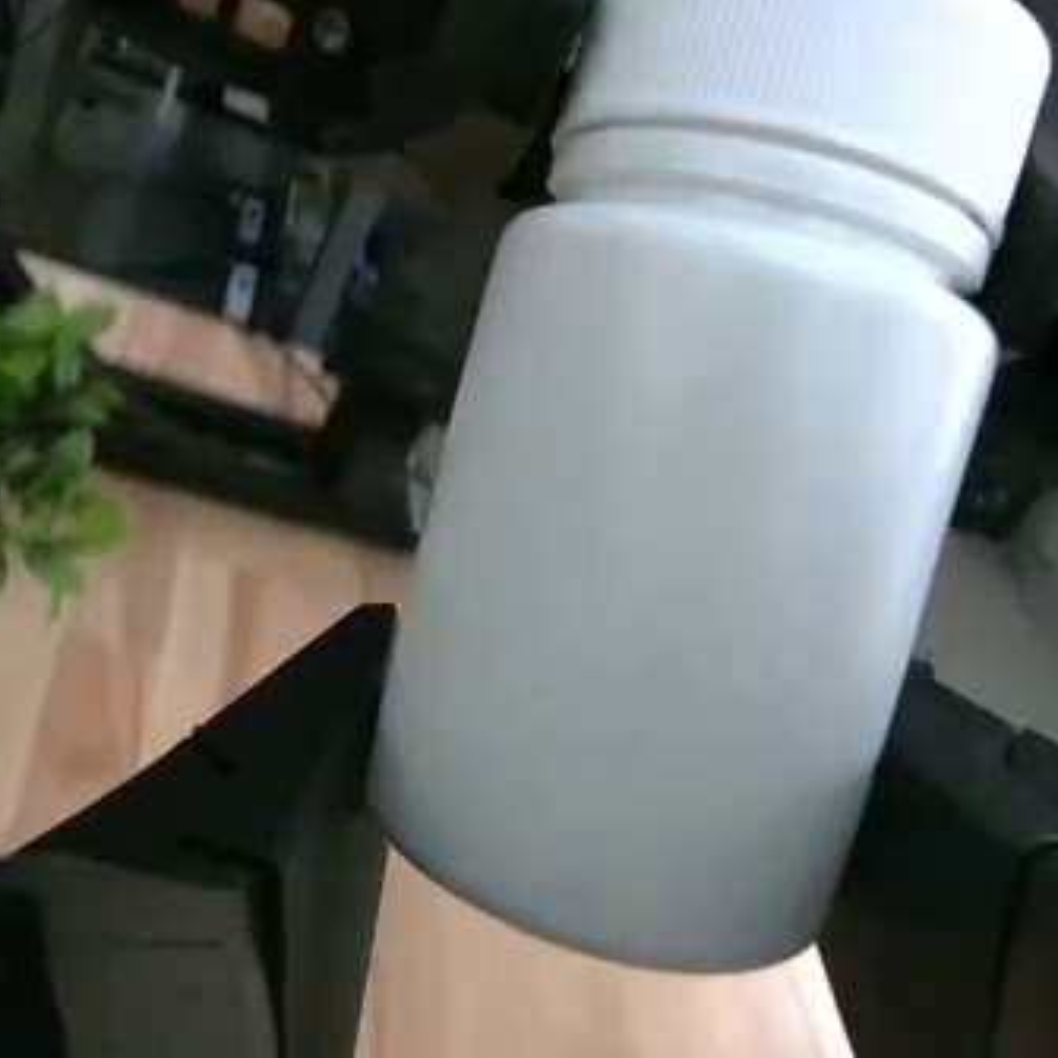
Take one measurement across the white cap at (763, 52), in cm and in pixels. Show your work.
True span ≈ 3.5 cm
Endpoints: (595, 16), (1036, 112)
Apparent span = sqrt((1036 - 595)^2 + (112 - 16)^2) = 451 px
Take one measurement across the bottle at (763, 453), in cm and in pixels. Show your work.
True span ≈ 3.8 cm
Endpoints: (466, 367), (948, 508)
Apparent span = sqrt((948 - 466)^2 + (508 - 367)^2) = 502 px
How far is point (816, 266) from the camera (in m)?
0.07
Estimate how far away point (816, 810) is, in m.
0.07
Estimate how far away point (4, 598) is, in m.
0.44
